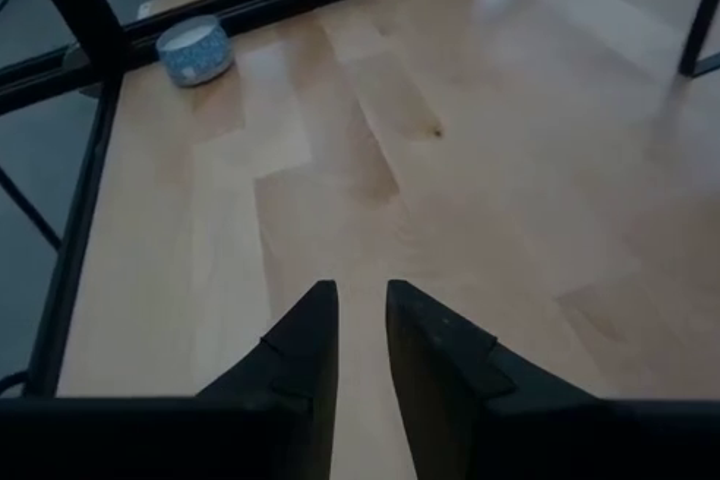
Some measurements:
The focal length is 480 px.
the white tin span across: 6.2 centimeters.
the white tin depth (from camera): 40.7 centimeters.
